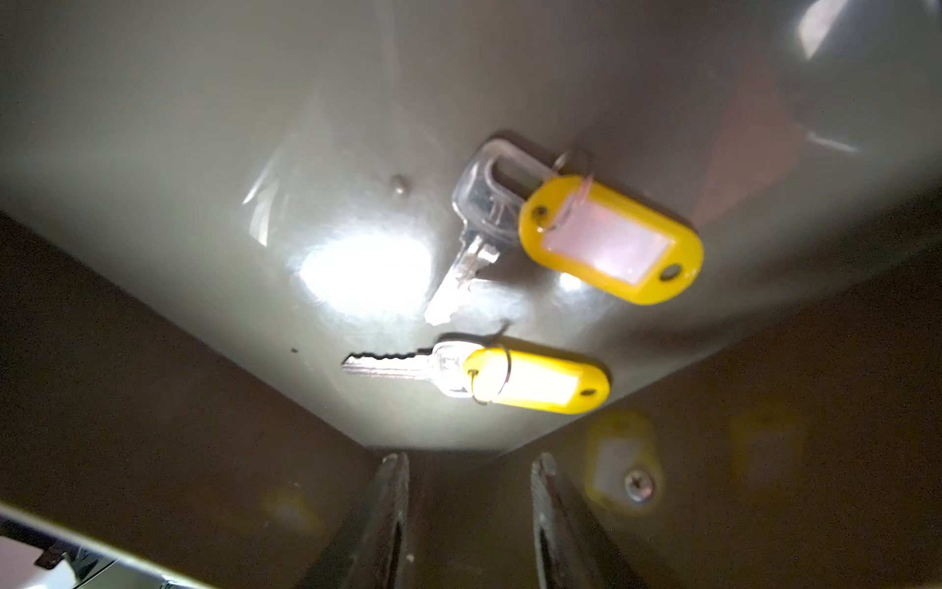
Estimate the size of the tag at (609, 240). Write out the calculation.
True size ~ 4.8 cm
Opposite edges: (524, 204), (694, 277)
Size in the image = sqrt((694 - 524)**2 + (277 - 204)**2) = 185 px
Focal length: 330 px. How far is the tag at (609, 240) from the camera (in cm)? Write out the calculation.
Distance = focal length * true size / size in the image = 330 * 4.8 / 185 = 8.6 cm
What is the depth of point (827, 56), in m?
0.06
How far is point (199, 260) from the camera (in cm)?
9.9
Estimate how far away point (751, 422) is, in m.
0.08
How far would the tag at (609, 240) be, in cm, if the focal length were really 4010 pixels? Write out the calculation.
Distance = focal length * true size / size in the image = 4010 * 4.8 / 185 = 104.0 cm
